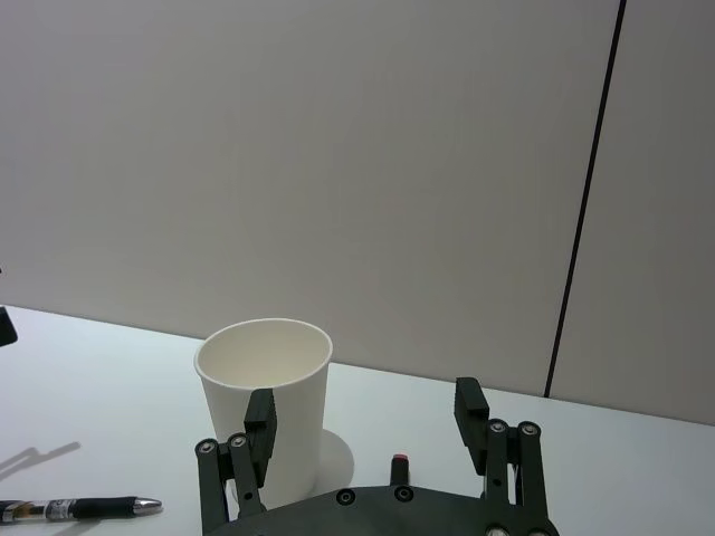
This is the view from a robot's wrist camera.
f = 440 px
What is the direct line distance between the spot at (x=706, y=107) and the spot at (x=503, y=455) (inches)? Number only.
12.6
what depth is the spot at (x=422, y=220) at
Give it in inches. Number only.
15.7
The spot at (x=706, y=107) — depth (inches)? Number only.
12.2
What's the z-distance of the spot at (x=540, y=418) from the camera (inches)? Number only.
15.5
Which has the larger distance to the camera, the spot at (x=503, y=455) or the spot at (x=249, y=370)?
spot at (x=249, y=370)
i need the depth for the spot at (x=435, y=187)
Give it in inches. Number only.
15.2
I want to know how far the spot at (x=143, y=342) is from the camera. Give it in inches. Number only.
19.9
